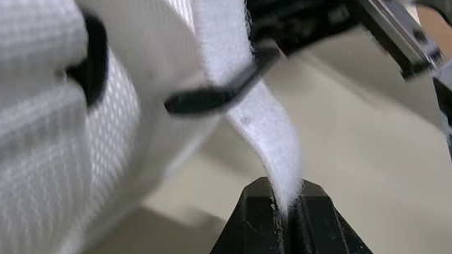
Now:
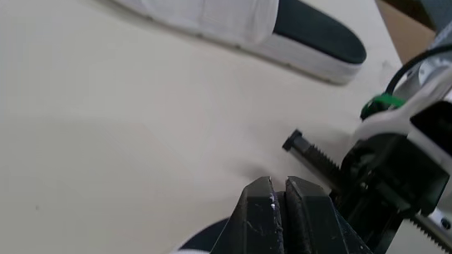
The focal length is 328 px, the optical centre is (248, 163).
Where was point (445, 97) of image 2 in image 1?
out of view
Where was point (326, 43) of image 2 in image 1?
out of view
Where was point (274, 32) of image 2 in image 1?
out of view
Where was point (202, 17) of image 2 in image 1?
out of view
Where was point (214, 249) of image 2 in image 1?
on the gripper
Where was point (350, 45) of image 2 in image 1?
out of view
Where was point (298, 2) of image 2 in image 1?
out of view
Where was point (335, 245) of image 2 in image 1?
on the gripper
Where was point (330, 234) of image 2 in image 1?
on the gripper
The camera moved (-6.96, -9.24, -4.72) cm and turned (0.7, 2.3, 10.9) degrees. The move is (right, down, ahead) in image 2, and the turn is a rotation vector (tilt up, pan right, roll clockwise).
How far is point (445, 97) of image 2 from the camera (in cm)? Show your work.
Same point in image 1: out of view, so can't triangulate
Depth by eye ≈ 13.2 cm
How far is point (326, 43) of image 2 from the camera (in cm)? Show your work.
Same point in image 1: out of view, so can't triangulate
Depth by eye ≈ 30.0 cm
